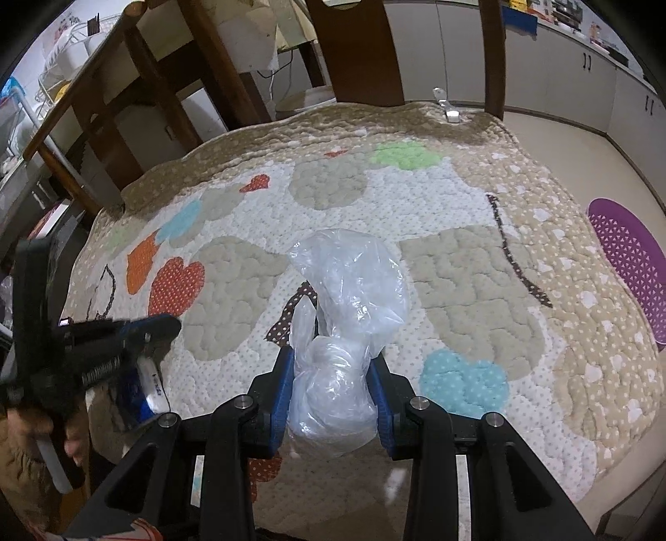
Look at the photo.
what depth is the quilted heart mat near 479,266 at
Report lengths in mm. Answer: 163 mm
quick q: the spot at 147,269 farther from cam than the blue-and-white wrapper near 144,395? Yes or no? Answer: yes
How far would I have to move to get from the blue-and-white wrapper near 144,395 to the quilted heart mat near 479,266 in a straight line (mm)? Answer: 281 mm
